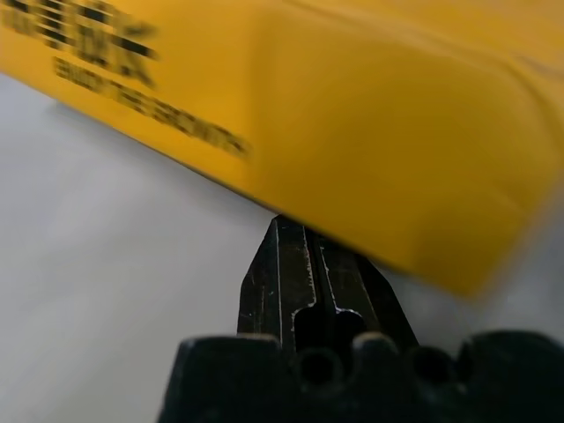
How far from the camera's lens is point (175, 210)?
10.7 cm

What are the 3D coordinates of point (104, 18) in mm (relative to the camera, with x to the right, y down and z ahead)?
(-34, -38, 68)

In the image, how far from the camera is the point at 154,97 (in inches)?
2.77

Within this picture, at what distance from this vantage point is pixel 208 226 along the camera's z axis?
10.2 cm

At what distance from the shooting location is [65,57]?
0.077 metres

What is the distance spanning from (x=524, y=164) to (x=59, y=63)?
103 millimetres

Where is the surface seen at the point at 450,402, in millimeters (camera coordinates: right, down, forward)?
(25, 27, 49)

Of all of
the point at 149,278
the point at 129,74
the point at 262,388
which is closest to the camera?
the point at 262,388

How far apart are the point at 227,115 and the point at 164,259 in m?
0.052

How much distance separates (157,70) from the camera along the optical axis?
0.221 ft

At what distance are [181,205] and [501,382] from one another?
0.089 m

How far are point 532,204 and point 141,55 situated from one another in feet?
0.273

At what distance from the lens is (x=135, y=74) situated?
7.0cm

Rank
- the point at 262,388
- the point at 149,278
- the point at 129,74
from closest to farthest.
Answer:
the point at 262,388 → the point at 129,74 → the point at 149,278

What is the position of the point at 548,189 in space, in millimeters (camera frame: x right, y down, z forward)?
(53, -4, 68)

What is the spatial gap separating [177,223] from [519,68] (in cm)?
9.1

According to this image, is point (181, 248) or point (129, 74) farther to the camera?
point (181, 248)

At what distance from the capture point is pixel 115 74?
0.073m

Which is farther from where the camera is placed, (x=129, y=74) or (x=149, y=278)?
(x=149, y=278)

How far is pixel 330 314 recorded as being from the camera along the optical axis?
0.201 feet

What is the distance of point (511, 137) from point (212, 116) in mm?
59

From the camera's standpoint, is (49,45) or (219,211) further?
(219,211)

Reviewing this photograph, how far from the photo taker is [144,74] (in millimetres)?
69
